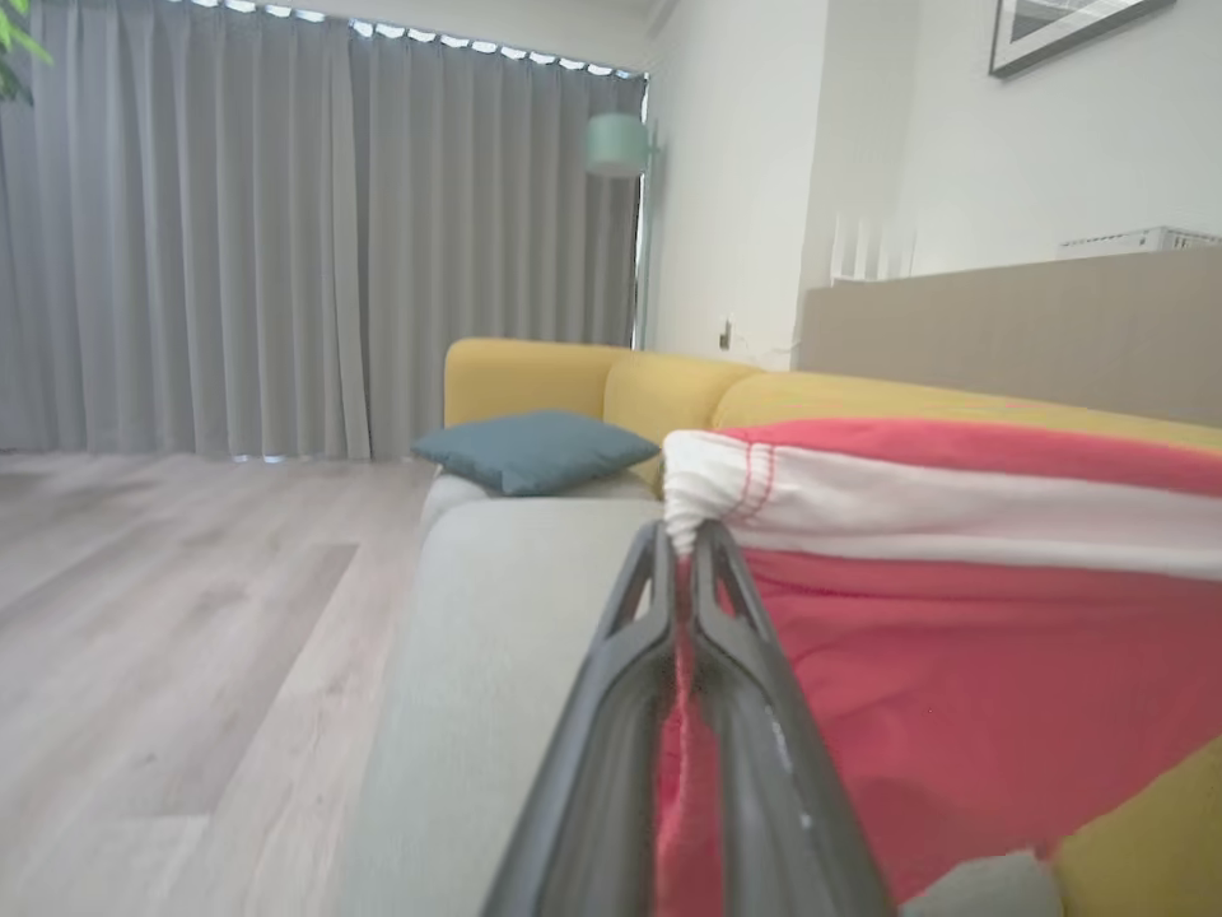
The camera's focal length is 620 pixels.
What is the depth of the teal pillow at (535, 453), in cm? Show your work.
Physical size ≈ 49.2 cm
Edges: (445, 468), (640, 437)
Size in the image = √((640 − 445)² + (468 − 437)²) = 197 px
Distance from the camera = focal length × physical size / size in the image = 620 × 49.2 / 197 = 154.8 cm
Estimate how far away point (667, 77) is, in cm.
293.3
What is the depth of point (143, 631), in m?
1.362
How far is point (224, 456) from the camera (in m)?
3.062
